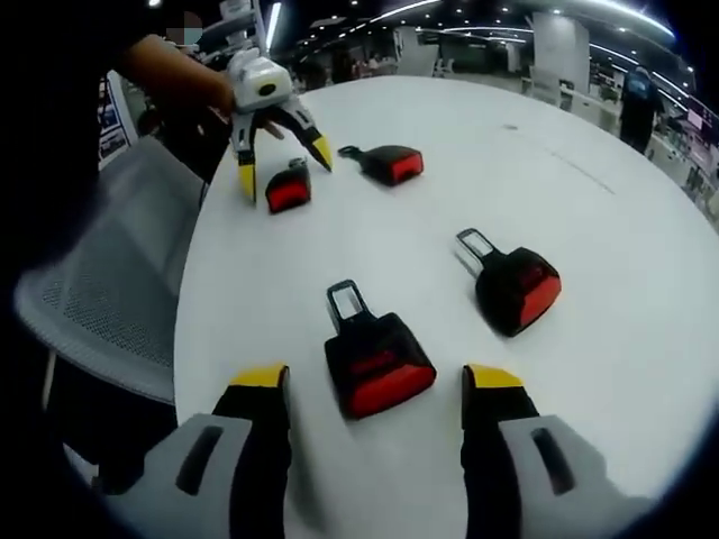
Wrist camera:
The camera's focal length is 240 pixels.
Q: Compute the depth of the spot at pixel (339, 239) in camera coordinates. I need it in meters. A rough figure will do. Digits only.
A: 0.22
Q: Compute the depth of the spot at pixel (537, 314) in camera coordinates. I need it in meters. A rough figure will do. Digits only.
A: 0.12
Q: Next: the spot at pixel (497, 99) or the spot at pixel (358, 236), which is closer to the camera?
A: spot at pixel (358, 236)
